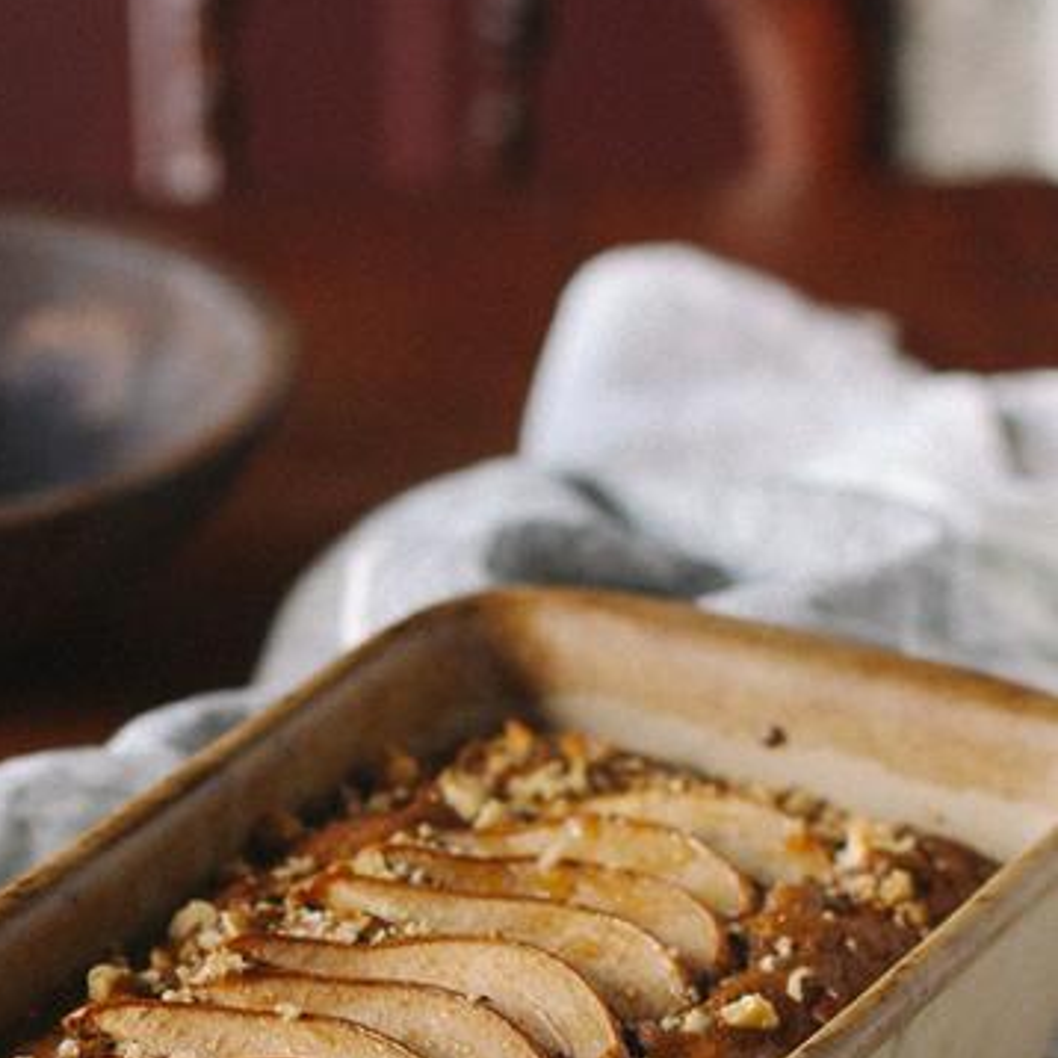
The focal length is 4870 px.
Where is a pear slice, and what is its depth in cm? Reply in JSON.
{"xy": [468, 973], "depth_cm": 86.9}
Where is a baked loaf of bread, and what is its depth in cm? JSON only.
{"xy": [450, 1015], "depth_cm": 85.0}
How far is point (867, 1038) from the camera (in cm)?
82.2
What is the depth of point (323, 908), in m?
0.908
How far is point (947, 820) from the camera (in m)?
0.950
